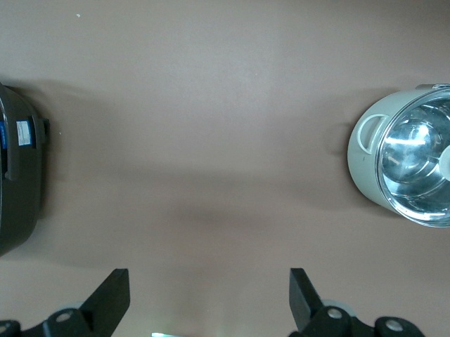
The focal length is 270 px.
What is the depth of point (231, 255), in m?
0.64
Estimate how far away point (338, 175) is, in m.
0.61
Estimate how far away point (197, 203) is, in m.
0.62
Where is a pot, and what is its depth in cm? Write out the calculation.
Position in the image: (362, 161)
Endpoints: (398, 92), (398, 213)
Size in pixels = 213 − 92 = 121 px
Physical size ≈ 22.5 cm
Distance from the camera = focal length × physical size ÷ size in pixels = 270 × 22.5 ÷ 121 = 50.2 cm
